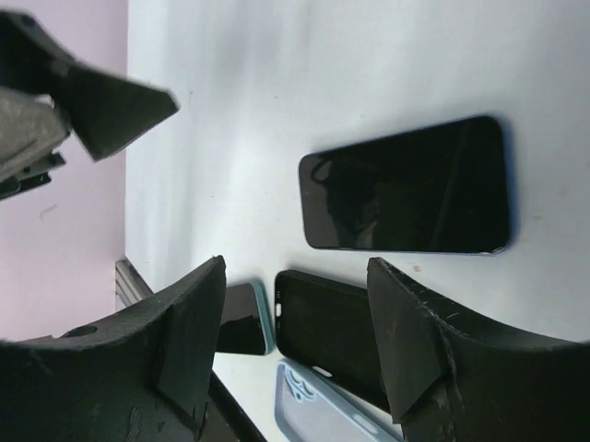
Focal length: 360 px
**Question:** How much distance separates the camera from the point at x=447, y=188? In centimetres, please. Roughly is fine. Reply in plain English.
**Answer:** Measured from the camera, the point at x=447, y=188 is 19 centimetres away.

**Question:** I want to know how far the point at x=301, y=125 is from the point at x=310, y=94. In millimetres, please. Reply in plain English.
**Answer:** Measured in 3D, the distance from the point at x=301, y=125 to the point at x=310, y=94 is 24 millimetres.

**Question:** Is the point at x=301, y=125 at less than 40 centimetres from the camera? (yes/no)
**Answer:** Yes

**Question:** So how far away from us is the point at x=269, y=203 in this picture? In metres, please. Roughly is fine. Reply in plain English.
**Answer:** The distance between the lens and the point at x=269, y=203 is 0.33 metres.

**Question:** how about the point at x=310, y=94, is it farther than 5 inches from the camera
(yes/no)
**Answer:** Yes

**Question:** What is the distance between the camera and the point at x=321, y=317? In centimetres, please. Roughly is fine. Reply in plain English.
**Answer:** Measured from the camera, the point at x=321, y=317 is 28 centimetres away.

